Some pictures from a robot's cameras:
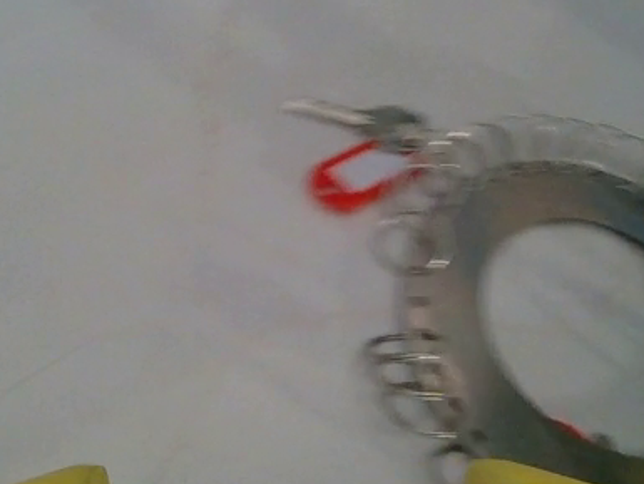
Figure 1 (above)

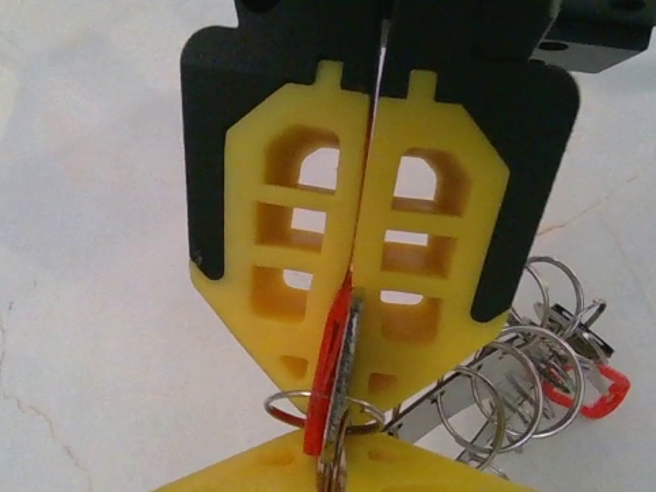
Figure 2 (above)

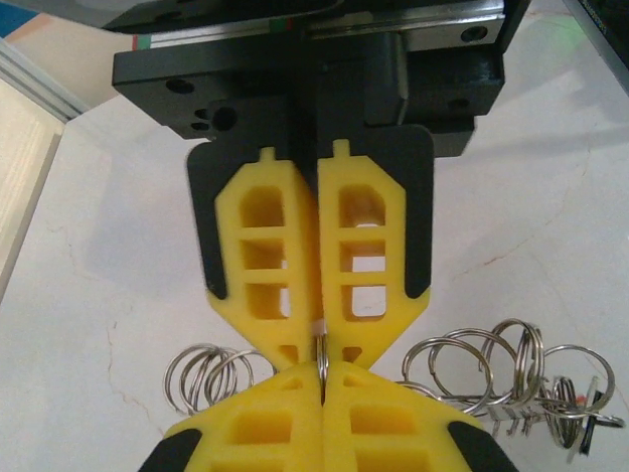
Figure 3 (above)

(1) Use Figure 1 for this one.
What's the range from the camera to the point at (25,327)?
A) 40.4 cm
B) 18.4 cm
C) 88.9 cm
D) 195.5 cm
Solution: B
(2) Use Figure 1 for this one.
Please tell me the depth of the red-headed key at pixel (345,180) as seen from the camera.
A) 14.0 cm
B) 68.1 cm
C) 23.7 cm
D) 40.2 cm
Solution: C
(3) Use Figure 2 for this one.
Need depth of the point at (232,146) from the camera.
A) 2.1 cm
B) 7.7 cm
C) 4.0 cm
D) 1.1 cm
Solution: B
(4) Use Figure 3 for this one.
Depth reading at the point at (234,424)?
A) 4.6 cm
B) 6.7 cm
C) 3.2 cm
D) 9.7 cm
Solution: B
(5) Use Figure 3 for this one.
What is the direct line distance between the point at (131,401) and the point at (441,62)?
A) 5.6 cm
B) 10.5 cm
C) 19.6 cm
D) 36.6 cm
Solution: D
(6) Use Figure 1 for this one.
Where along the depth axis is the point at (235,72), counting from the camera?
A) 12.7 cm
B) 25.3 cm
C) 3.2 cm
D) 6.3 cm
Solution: B
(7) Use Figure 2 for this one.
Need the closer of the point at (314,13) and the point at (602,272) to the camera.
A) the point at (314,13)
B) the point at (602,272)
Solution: A
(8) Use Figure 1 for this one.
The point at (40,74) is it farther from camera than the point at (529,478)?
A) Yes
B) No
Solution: A
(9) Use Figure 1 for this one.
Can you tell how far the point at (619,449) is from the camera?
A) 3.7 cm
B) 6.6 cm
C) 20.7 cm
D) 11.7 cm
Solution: C
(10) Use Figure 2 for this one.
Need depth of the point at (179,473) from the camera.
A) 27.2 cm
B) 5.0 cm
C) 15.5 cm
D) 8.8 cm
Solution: A
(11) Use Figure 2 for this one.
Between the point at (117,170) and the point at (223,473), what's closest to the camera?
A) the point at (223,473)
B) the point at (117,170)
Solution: A
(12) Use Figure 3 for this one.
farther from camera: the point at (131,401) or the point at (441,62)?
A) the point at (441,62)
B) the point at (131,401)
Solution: B
